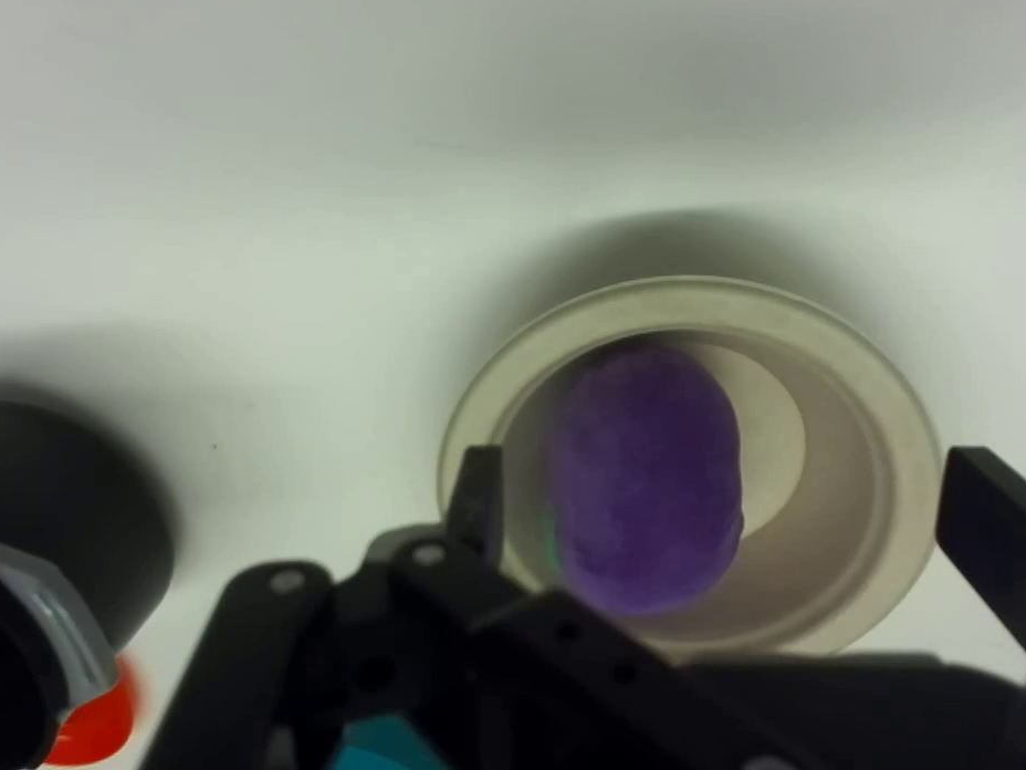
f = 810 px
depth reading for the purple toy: 224 mm
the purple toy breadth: 54 mm
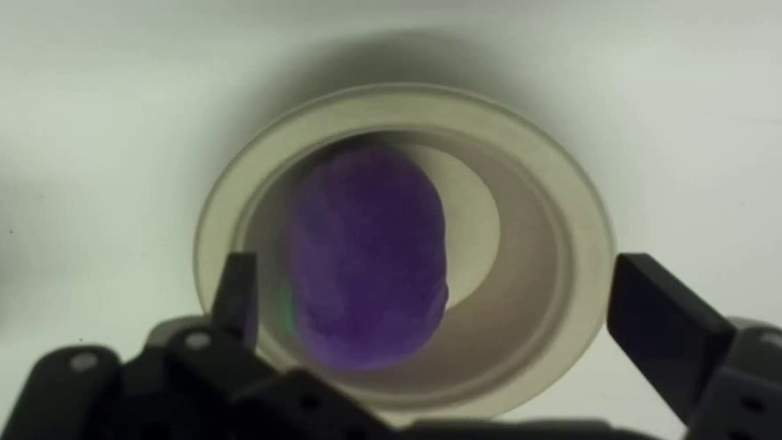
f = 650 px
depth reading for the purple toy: 219 mm
